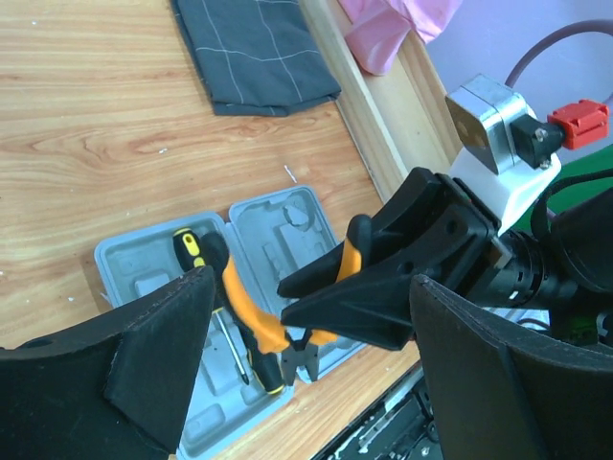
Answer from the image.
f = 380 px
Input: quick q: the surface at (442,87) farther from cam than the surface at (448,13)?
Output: yes
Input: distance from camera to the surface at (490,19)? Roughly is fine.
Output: 62 centimetres
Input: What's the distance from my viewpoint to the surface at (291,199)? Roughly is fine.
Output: 45 centimetres
